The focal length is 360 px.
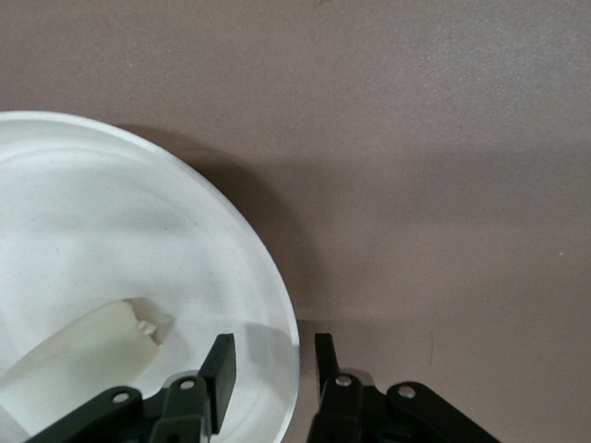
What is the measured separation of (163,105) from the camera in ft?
0.490

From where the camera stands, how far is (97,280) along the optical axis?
6.59 inches

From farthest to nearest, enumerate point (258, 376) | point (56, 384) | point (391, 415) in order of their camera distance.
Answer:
point (258, 376) > point (56, 384) > point (391, 415)

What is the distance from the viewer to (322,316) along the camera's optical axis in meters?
0.169

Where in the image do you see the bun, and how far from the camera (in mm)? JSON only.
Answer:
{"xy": [84, 346], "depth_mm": 149}

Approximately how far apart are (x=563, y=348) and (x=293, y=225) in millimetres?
139

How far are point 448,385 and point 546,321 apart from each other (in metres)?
0.054

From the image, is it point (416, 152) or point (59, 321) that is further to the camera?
point (59, 321)

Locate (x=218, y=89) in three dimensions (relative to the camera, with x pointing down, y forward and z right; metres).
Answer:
(-0.055, 0.146, -0.033)

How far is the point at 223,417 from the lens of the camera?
13.4cm

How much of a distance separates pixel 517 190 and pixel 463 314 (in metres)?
0.060

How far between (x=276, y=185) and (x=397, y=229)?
0.184ft

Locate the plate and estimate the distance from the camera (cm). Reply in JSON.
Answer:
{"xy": [139, 232], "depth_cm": 15.9}

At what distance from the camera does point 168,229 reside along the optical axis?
0.157m

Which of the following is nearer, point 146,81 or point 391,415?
point 391,415

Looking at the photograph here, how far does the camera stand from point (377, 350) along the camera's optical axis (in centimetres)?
17.2

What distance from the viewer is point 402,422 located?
10.1 centimetres

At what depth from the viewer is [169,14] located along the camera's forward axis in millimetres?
140

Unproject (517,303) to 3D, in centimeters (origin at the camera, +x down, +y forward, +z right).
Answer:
(3.7, 16.1, 10.0)
